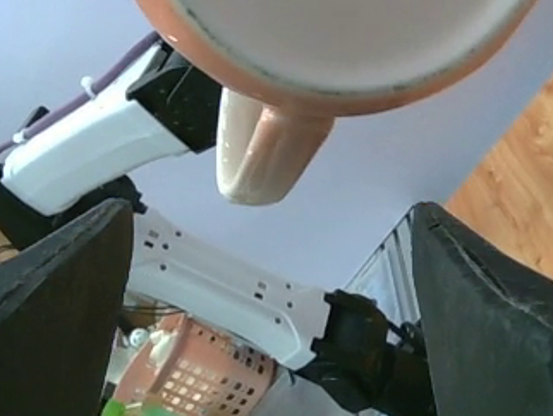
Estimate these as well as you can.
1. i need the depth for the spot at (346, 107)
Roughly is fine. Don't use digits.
Twelve centimetres
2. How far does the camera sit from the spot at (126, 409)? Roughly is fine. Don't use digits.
One hundred two centimetres
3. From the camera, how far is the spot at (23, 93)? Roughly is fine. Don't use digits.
Eighty-six centimetres
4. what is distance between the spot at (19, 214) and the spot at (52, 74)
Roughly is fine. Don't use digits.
Thirty-seven centimetres
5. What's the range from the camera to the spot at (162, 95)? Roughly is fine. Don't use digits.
Thirty-eight centimetres
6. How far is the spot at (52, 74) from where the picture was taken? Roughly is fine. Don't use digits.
Eighty-four centimetres
